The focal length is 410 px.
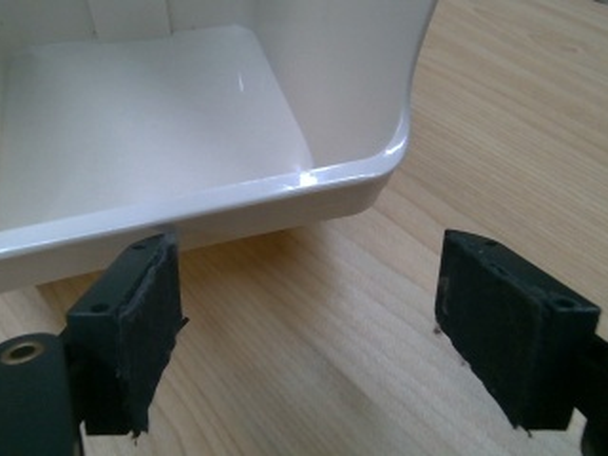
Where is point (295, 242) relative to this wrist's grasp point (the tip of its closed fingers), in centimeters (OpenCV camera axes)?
(-0.4, -0.1, 4.7)

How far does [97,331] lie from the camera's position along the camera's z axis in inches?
2.40

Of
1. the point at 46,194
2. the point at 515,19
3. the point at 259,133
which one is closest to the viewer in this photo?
the point at 46,194

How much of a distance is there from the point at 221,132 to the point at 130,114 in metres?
0.043

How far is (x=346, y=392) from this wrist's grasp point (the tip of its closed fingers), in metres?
0.051

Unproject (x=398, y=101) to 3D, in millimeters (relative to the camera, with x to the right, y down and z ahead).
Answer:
(22, -30, 101)

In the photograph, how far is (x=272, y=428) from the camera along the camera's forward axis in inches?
4.83

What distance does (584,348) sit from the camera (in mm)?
69

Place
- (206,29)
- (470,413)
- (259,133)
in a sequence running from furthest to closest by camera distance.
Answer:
(206,29) > (259,133) > (470,413)

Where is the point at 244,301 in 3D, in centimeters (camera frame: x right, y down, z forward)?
(-2.1, 2.6, 14.4)

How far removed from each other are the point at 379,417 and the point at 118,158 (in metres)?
0.140

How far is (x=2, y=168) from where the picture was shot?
15.9 centimetres

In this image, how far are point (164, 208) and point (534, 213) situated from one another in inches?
6.17

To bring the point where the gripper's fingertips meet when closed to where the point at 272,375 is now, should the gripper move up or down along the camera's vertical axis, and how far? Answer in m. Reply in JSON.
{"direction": "down", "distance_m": 0.040}

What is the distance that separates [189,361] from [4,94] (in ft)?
0.503

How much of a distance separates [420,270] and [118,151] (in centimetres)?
13.3

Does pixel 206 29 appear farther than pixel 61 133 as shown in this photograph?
Yes

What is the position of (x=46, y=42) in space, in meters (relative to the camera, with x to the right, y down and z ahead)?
(-0.130, -0.094, 0.198)

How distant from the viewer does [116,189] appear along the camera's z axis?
16.1 cm

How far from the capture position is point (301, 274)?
152 millimetres

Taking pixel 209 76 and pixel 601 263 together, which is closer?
pixel 601 263

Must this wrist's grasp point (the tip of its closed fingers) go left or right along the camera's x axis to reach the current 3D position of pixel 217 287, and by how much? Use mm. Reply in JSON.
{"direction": "left", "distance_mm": 31}

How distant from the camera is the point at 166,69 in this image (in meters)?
0.199

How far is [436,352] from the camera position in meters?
0.142

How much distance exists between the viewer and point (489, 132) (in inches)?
8.10

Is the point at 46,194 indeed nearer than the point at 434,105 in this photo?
Yes

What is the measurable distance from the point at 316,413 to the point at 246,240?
2.59 inches
